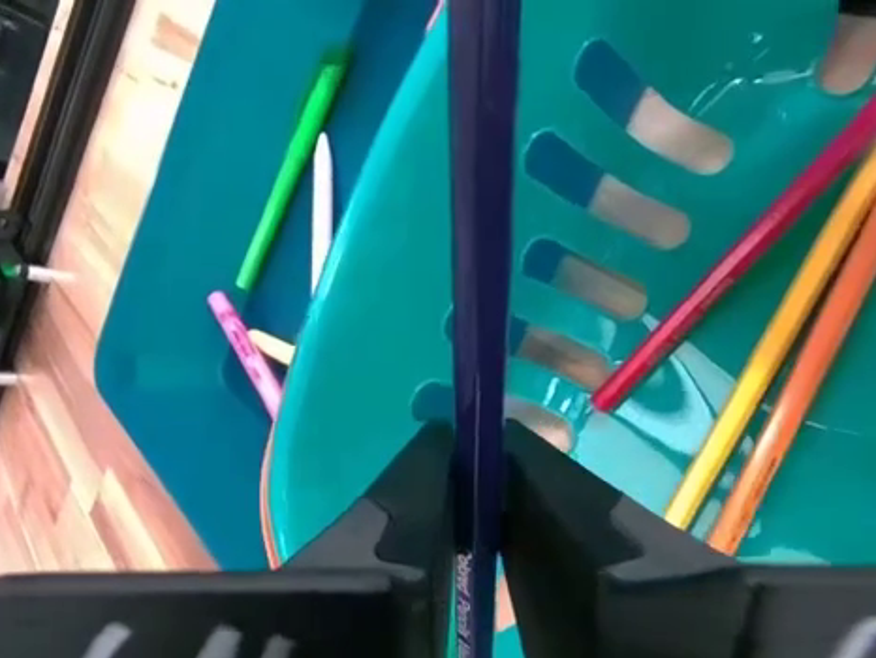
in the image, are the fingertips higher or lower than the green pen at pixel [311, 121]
Lower
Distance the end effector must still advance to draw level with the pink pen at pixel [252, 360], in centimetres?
About 19.0 centimetres
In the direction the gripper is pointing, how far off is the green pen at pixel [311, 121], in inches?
About 9.3 inches
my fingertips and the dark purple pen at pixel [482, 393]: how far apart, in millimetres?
About 30 millimetres
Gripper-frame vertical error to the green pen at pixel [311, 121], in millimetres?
Up 51 millimetres
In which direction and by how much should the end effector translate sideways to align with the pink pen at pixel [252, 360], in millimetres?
Left 96 millimetres
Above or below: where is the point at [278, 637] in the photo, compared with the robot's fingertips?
Below
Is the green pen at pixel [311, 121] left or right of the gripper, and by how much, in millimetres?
Left 67 millimetres
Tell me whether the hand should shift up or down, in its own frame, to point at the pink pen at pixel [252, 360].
Down
